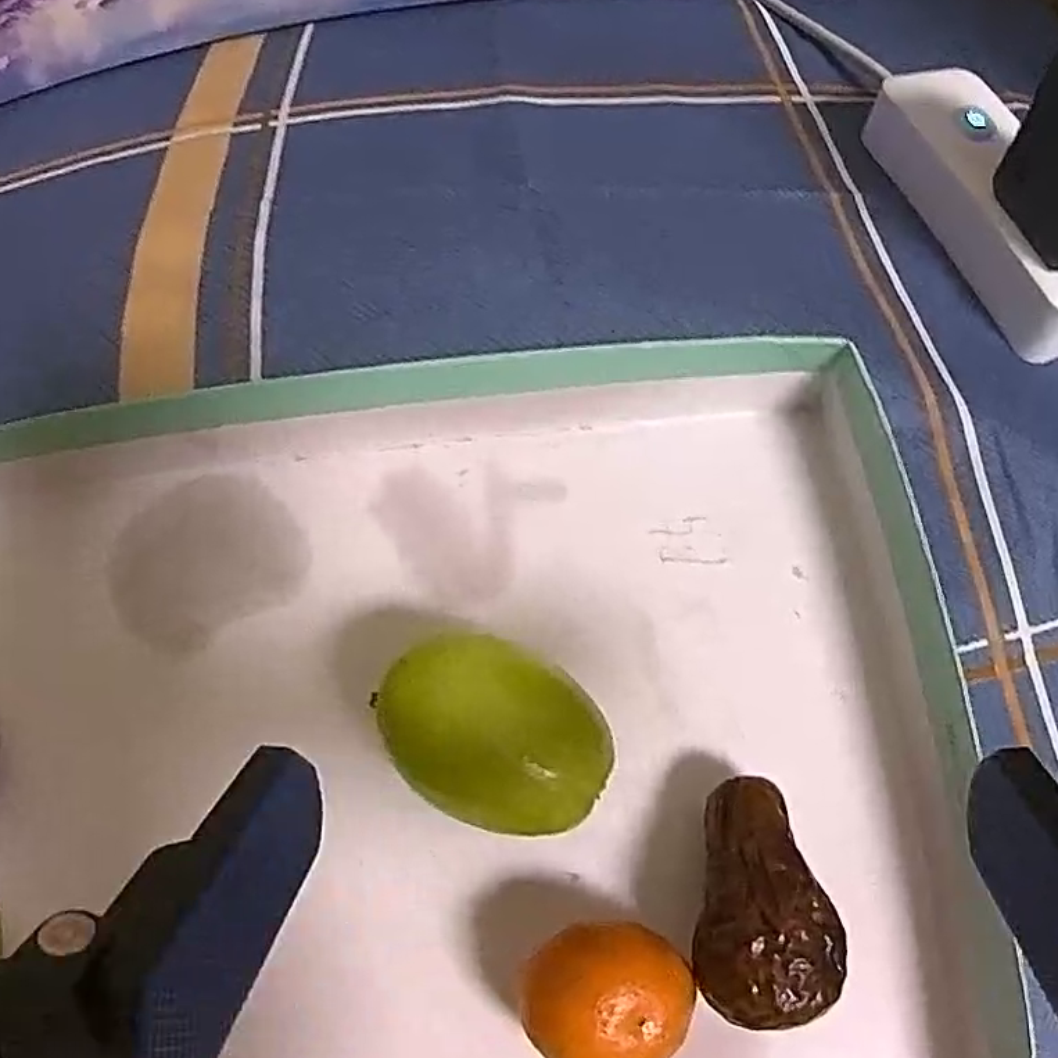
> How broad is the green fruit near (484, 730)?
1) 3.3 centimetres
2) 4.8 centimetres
2) 4.8 centimetres
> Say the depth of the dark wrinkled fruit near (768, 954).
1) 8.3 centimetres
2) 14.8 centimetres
2) 14.8 centimetres
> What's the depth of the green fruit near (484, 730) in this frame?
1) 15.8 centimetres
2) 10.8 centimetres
1) 15.8 centimetres
